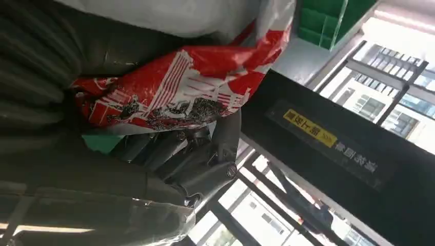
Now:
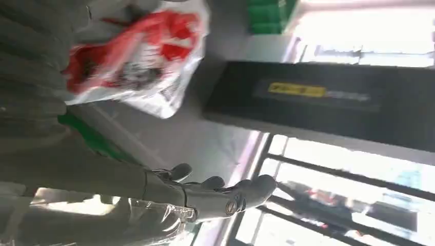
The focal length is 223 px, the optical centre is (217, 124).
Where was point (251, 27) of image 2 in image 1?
[298, 29]
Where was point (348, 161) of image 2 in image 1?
hidden
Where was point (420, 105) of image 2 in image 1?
[423, 204]
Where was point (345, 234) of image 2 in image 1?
[314, 235]
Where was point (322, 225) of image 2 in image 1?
[298, 219]
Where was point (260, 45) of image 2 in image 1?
[303, 49]
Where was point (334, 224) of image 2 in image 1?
[309, 224]
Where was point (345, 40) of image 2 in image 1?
[411, 52]
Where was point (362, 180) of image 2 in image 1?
hidden
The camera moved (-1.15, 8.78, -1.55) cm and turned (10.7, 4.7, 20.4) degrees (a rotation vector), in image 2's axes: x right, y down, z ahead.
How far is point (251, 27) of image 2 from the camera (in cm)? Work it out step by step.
Match in image 1: (298, 29)
Lens distortion: small
With the camera's turn undone = (298, 29) rotated by (-10.7, -4.7, -20.4) degrees = (246, 59)
Parallax in y = 59 - 27 = 32 px
Pixels from centre = 59 - 124 = -65 px
Depth = (focal length * move down - pixels from centre * move ahead) / parallax = (223 * 8.78 - (-65) * (-1.55)) / 32 = (1957.94 - 100.75) / 32 = 1857.19 / 32 = 58.0 cm
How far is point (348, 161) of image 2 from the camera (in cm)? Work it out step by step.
Match in image 1: hidden, so can't triangulate
Estimated depth ≈ 252.0 cm
